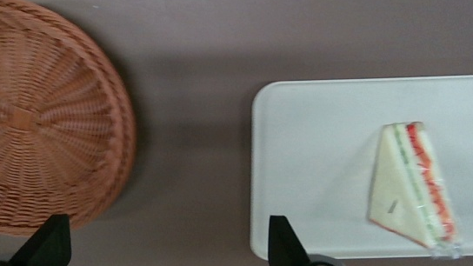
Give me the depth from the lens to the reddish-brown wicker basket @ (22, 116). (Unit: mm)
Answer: Its depth is about 421 millimeters.
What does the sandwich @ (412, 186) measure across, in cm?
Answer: Just about 9.8 centimeters.
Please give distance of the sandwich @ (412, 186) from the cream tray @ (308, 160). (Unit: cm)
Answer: About 12.0 centimeters apart.
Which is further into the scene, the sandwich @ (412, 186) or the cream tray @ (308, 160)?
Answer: The cream tray, by depth.
